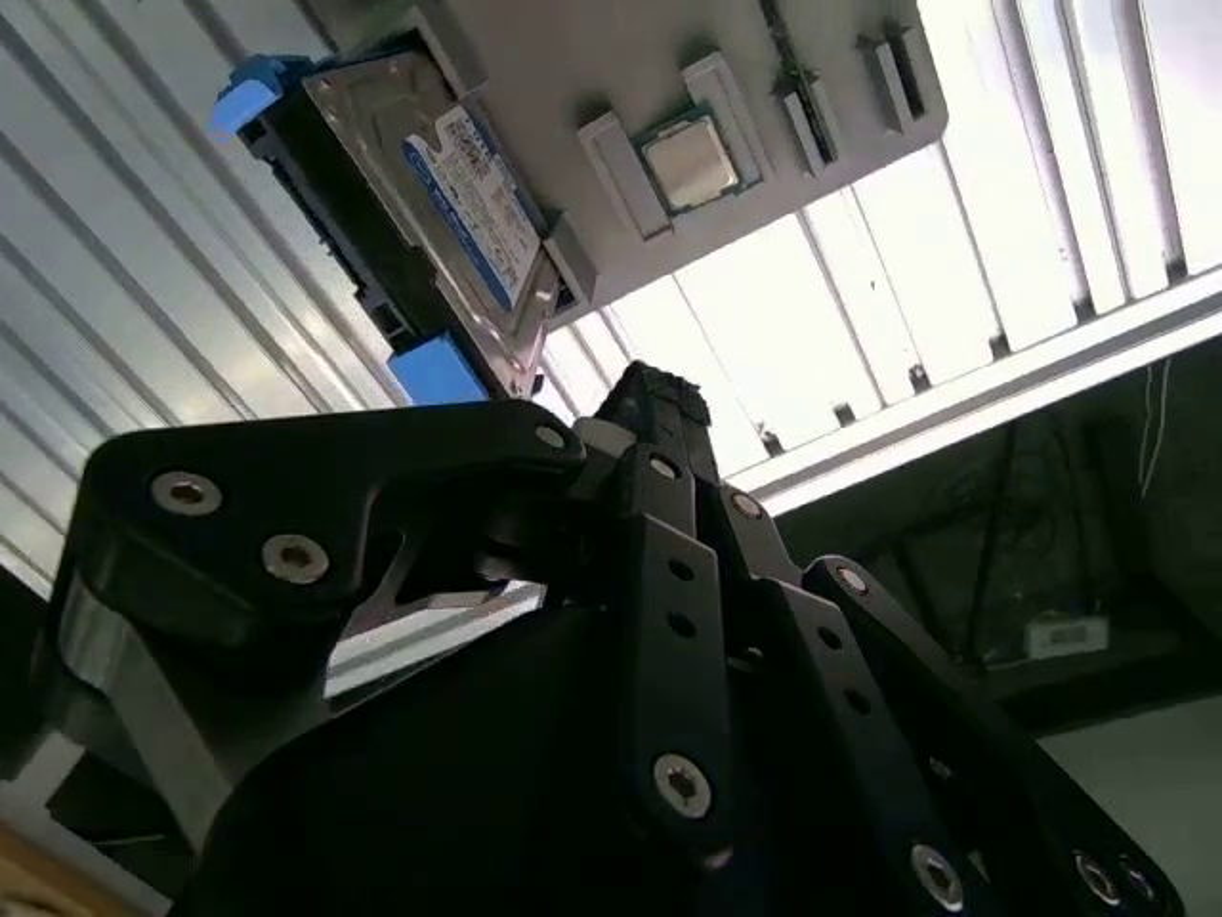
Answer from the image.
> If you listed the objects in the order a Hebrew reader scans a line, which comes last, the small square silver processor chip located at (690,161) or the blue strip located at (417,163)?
the blue strip
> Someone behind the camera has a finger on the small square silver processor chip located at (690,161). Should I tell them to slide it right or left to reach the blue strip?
left
